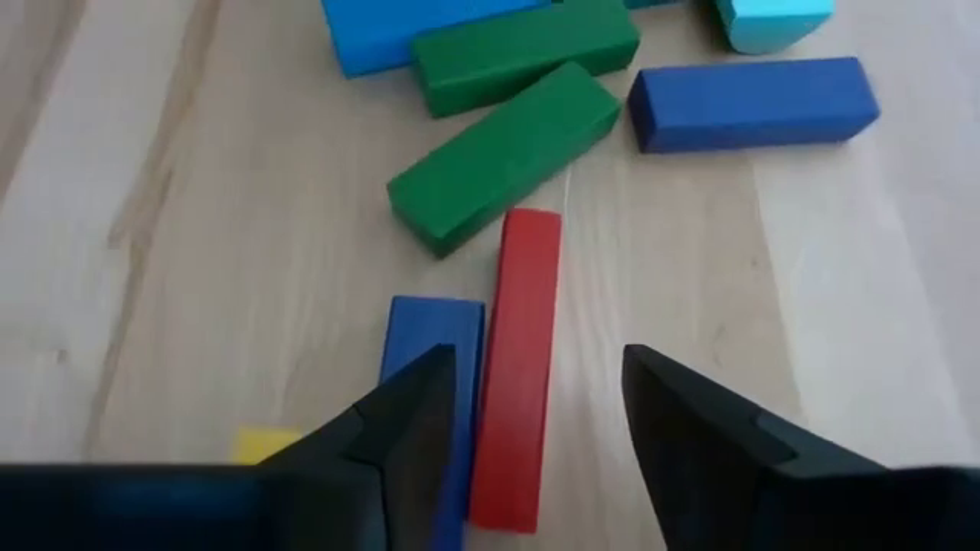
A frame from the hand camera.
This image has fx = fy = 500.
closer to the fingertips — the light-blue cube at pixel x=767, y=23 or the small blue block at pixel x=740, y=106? The small blue block.
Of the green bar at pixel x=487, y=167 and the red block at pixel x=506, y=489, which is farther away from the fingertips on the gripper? The green bar.
